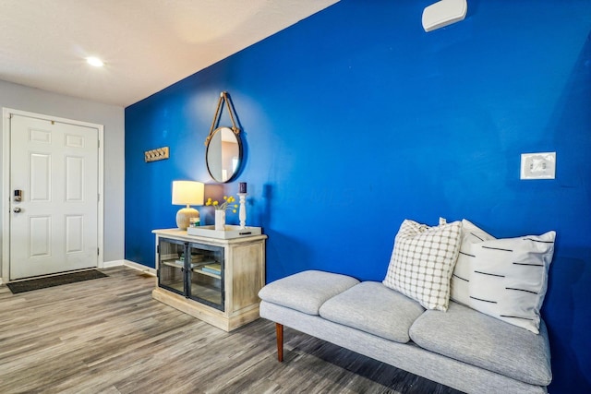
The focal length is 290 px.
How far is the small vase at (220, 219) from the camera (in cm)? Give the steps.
Edge pixels: (220, 209), (219, 230)
True span: about 20.0 cm
Span in pixels = sqrt((220 - 219)^2 + (230 - 209)^2) = 21 px
Distance from the camera = focal length * true span / span in pixels = 290 * 20.0 / 21 = 276.2 cm
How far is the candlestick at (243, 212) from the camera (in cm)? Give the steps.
Edge pixels: (242, 193), (242, 227)
True span: about 32.1 cm
Span in pixels = 227 - 193 = 34 px
Distance from the camera = focal length * true span / span in pixels = 290 * 32.1 / 34 = 273.8 cm
